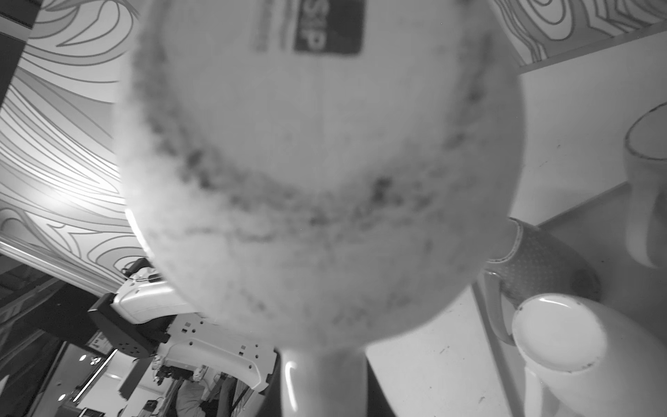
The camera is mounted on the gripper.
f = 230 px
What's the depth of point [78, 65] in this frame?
approx. 55.8 centimetres

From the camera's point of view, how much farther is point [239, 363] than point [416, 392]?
approx. 6.1 centimetres

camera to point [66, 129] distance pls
approx. 58.4 centimetres

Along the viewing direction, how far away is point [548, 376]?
approx. 16.3 centimetres

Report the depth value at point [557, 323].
approx. 16.9 centimetres

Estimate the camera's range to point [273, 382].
approx. 6.6 centimetres

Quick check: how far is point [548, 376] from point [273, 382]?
approx. 20.9 centimetres

